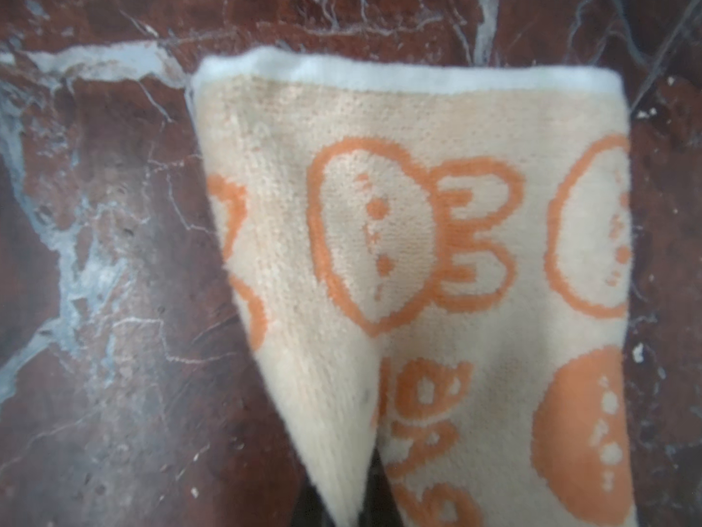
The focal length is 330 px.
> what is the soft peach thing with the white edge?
it's a small terry cloth or towel with orange bunny drawings on it.
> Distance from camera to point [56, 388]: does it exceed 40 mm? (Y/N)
Y
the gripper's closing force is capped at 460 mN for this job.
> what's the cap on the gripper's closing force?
460 mN
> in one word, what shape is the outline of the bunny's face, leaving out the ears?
oval
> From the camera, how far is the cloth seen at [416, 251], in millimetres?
About 97 mm
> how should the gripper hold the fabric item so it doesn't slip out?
pinch a thick fold firmly
